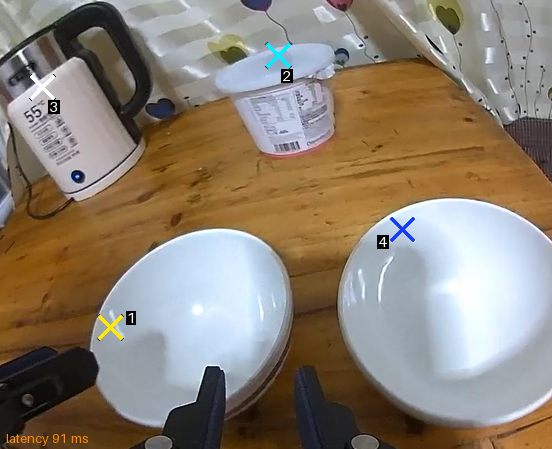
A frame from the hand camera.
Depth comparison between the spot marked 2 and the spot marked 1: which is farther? the spot marked 2
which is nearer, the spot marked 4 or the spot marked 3 the spot marked 4
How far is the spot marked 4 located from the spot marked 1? roughly 0.16 m
